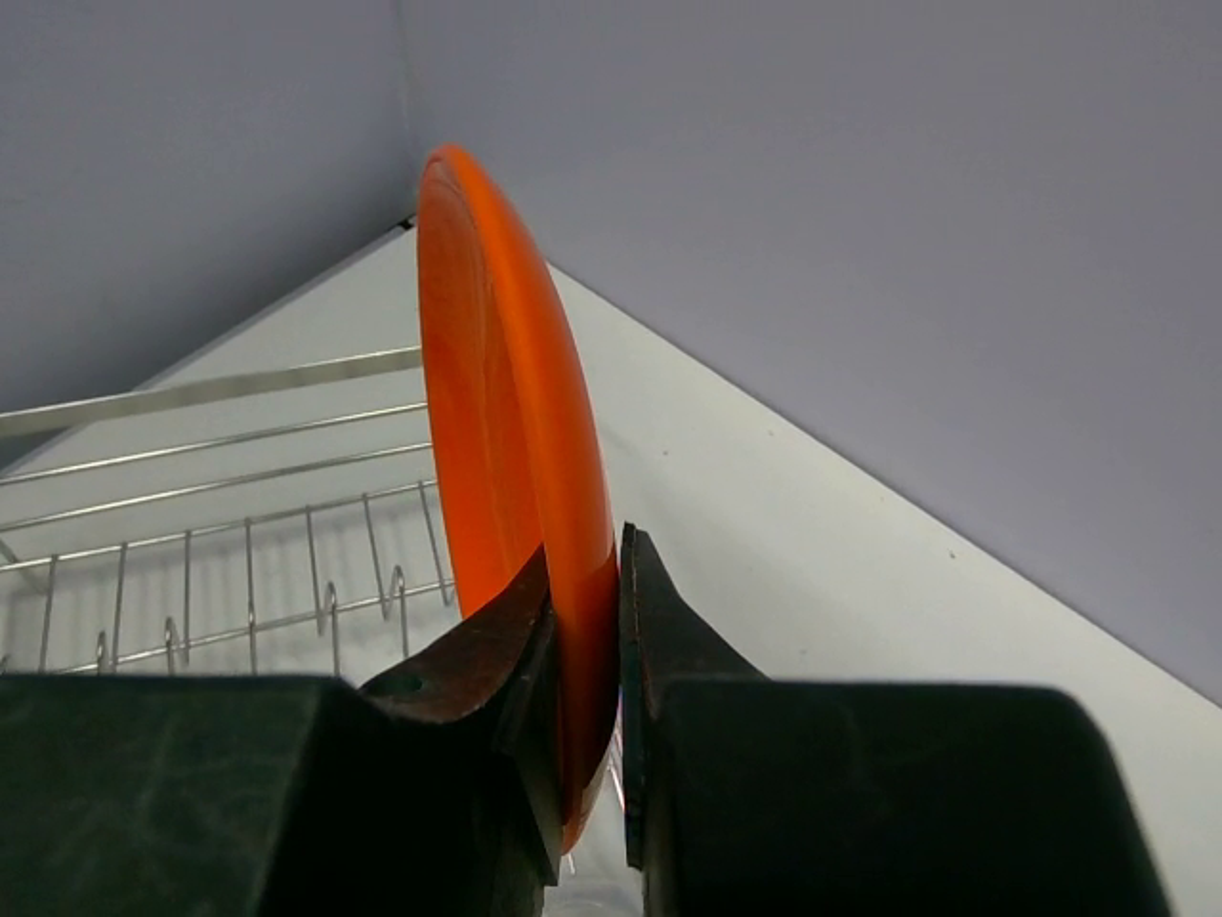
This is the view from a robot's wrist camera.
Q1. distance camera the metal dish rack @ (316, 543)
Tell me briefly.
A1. Estimated at 41.2 cm.

